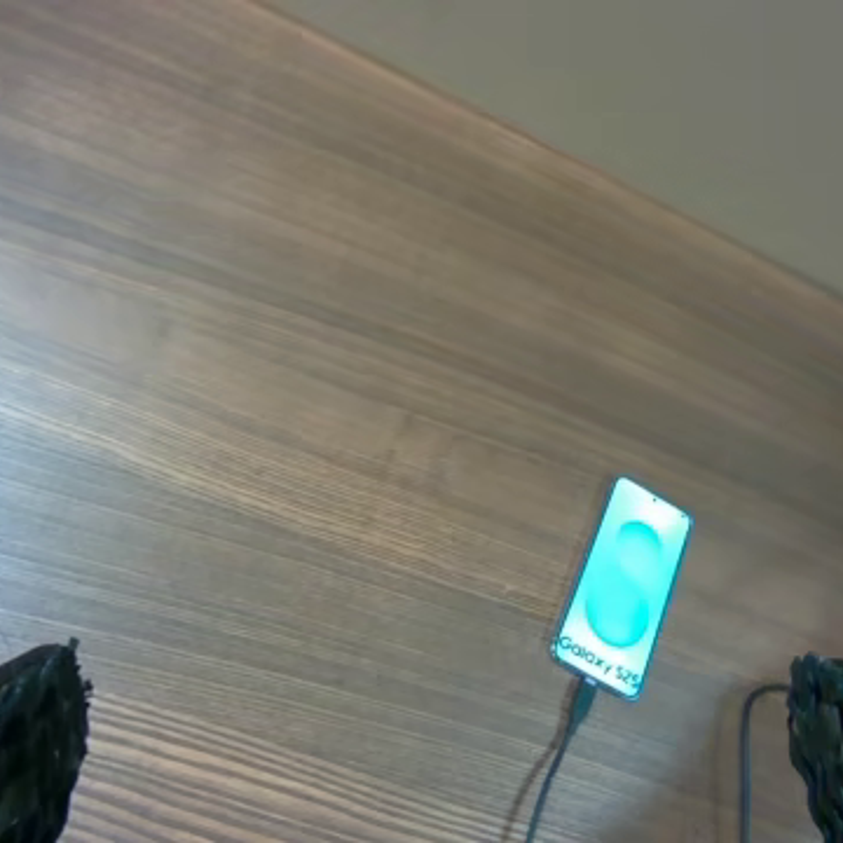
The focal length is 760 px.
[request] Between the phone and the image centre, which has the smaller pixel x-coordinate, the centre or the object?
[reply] the centre
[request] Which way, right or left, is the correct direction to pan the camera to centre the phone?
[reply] right
